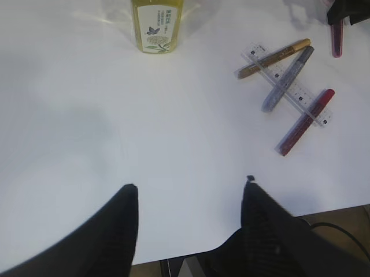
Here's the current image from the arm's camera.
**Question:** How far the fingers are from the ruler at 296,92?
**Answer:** ~37.8cm

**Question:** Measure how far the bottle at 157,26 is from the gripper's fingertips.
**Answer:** ~27.5cm

